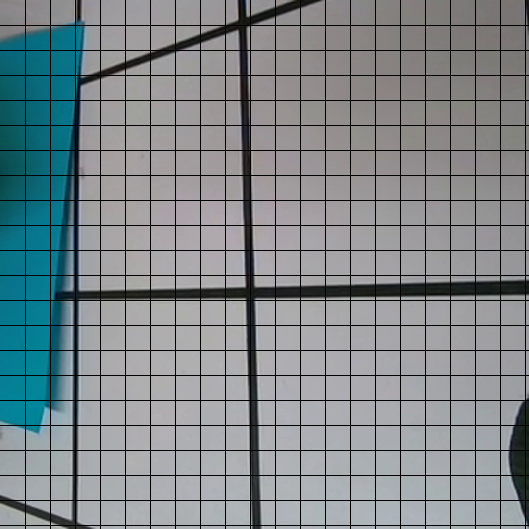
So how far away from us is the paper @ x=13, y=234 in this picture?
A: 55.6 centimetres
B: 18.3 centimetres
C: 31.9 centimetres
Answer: C
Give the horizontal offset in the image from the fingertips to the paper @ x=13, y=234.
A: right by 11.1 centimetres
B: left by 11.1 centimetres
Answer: B
